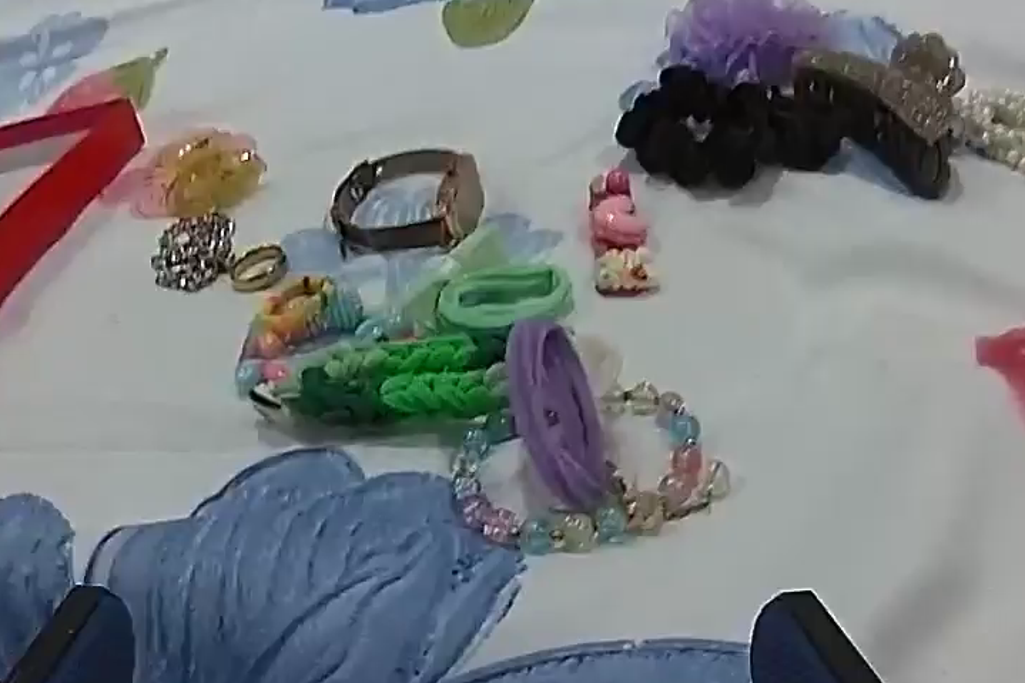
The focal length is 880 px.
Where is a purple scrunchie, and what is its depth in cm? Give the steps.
Pixel: (556, 417)
Endpoints: (528, 319), (580, 508)
Size in pixels = sqrt((580 - 528)^2 + (508 - 319)^2) = 196 px
Actual size ≈ 5.1 cm
Depth = focal length * actual size / size in pixels = 880 * 5.1 / 196 = 22.9 cm
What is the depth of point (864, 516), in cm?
18.6
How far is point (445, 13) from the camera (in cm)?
46.2
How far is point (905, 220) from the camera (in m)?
0.28
